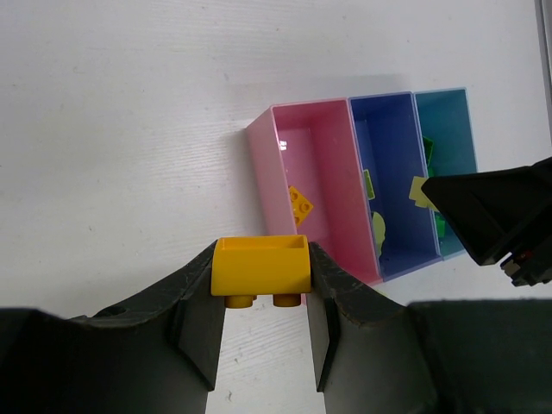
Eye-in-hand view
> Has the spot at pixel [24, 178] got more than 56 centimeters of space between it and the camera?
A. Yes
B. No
B
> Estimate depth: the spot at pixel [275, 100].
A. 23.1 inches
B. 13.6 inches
B
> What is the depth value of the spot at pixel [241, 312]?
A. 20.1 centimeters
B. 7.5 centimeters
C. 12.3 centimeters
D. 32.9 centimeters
D
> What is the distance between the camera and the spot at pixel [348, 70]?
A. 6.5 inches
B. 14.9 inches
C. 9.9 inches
B
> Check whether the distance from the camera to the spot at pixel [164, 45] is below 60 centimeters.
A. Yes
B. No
A
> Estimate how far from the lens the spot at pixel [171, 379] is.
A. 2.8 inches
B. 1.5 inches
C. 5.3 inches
A
